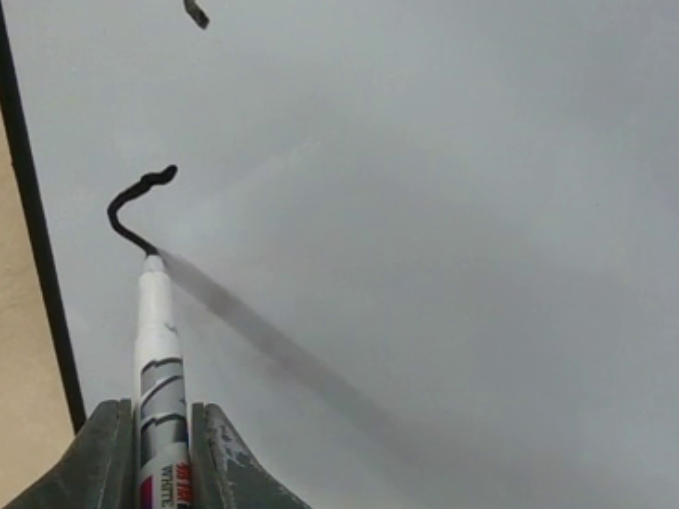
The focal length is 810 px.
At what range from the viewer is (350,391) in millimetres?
190

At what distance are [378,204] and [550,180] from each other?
30 millimetres

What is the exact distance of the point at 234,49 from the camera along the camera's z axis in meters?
0.145

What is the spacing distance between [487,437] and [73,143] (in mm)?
112

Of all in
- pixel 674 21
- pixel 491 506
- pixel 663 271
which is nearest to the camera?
pixel 674 21

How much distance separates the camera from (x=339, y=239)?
165 millimetres

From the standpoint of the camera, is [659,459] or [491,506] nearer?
[659,459]

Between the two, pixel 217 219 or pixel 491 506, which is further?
pixel 491 506

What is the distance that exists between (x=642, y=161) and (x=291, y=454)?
0.370ft

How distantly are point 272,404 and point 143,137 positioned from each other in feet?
0.250

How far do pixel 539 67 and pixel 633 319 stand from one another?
0.052m

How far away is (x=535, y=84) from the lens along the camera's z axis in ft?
0.450

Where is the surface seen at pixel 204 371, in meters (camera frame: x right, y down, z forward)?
(-0.034, 0.029, 0.199)

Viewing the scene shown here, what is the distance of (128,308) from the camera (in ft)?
0.633

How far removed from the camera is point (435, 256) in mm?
161

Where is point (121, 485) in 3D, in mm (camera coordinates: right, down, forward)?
(-28, 30, 100)

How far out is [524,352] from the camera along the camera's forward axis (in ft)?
0.558

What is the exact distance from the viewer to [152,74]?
152mm

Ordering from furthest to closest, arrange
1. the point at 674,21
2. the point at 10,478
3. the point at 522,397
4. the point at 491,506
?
1. the point at 10,478
2. the point at 491,506
3. the point at 522,397
4. the point at 674,21

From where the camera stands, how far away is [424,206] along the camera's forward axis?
15.6cm

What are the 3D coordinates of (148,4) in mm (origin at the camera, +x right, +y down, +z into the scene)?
(-35, -45, 144)

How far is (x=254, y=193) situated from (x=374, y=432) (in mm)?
68

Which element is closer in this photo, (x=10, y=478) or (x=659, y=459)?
(x=659, y=459)
